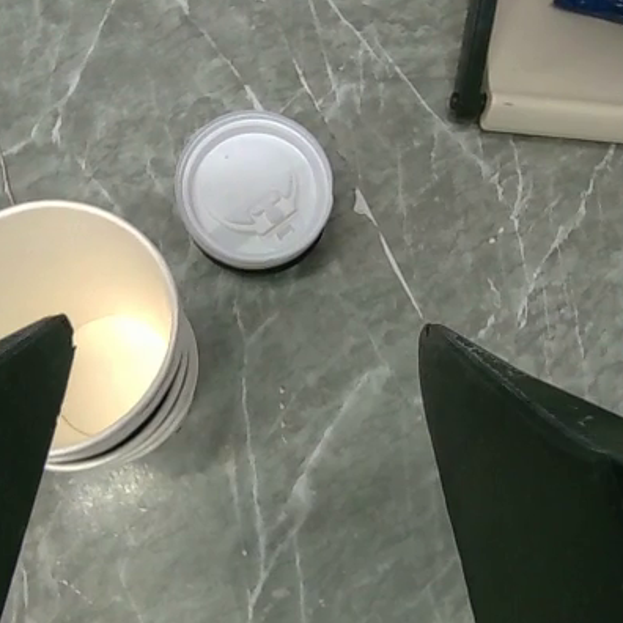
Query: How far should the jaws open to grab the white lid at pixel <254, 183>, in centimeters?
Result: 9.1 cm
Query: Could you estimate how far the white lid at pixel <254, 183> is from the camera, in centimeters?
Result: 37.3 cm
